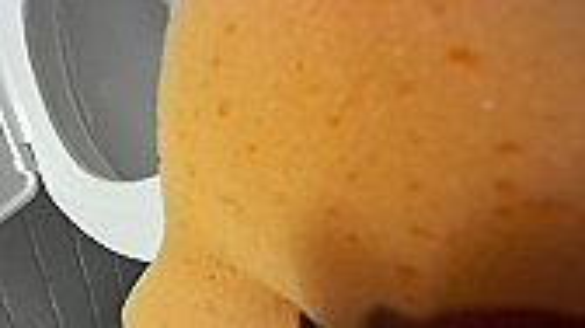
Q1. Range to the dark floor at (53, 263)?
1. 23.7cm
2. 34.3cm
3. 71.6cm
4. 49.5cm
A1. 3

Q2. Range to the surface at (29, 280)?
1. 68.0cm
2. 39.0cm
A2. 1

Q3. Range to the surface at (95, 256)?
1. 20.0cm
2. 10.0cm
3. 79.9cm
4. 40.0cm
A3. 3

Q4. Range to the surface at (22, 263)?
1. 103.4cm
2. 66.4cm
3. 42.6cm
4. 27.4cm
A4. 2

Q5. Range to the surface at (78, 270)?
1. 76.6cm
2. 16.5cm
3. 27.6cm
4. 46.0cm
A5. 1

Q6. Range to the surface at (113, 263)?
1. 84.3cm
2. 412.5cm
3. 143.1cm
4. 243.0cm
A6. 1

